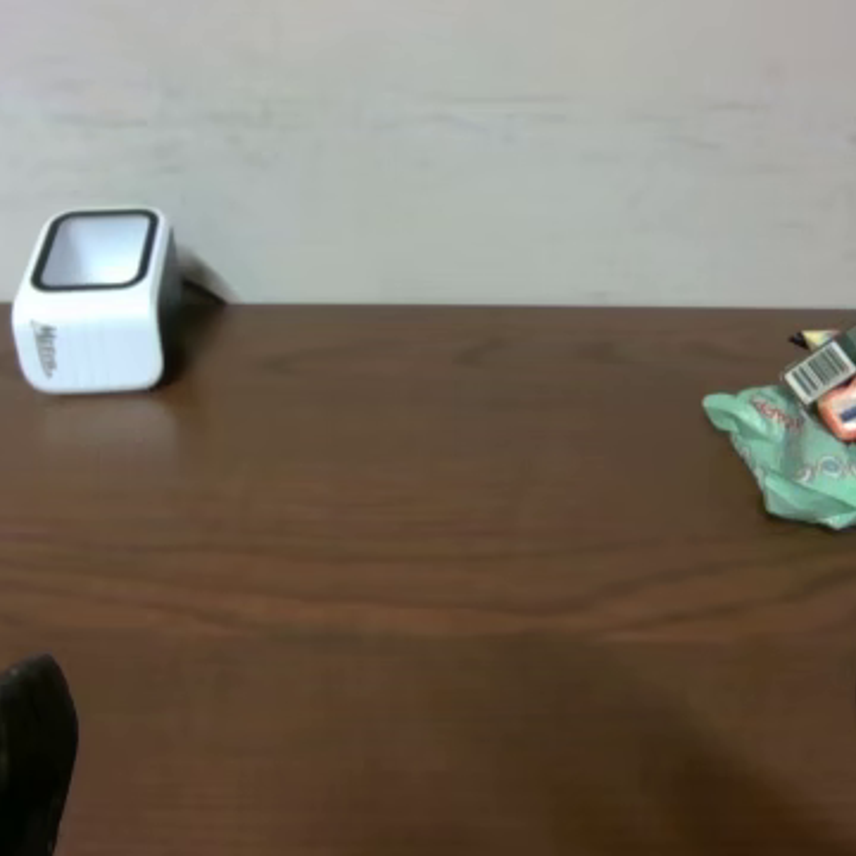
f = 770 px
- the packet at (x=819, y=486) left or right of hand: Right.
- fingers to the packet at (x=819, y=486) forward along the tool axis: 251 millimeters.
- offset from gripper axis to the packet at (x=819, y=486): Right by 177 millimeters, down by 108 millimeters.
